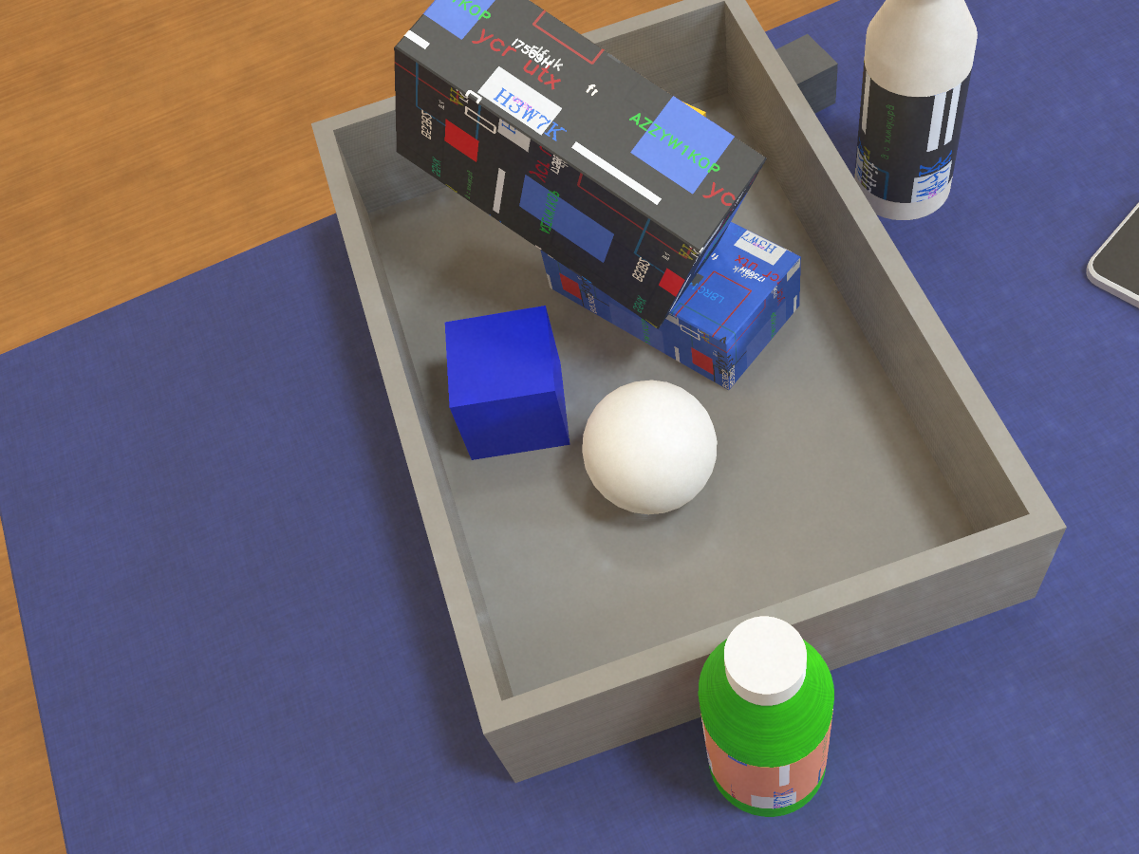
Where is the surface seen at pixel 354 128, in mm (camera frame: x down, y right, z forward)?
(-171, -123, 713)

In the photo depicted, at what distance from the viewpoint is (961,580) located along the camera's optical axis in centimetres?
53.8

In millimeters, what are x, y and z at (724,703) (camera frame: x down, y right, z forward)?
(105, 59, 474)

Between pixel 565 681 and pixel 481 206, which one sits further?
pixel 481 206

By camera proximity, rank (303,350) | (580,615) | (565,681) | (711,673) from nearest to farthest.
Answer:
(711,673) < (565,681) < (580,615) < (303,350)

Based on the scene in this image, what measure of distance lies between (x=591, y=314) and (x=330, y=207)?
1063 mm

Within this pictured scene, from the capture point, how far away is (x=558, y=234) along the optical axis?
24.45 inches

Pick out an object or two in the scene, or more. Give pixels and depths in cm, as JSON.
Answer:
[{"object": "ball", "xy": [649, 447], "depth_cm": 58.5}, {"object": "box", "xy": [569, 147], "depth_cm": 55.6}]

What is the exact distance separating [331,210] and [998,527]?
1.305 m

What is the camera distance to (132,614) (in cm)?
65.1

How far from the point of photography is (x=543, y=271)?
0.727 metres

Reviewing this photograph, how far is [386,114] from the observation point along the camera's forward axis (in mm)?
712

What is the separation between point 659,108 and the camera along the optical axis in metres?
0.567

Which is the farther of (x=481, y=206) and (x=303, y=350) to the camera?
(x=303, y=350)

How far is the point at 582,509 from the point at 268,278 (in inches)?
10.22

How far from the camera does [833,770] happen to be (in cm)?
56.0

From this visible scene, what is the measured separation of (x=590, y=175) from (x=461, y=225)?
21.4cm

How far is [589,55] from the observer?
1.872 feet
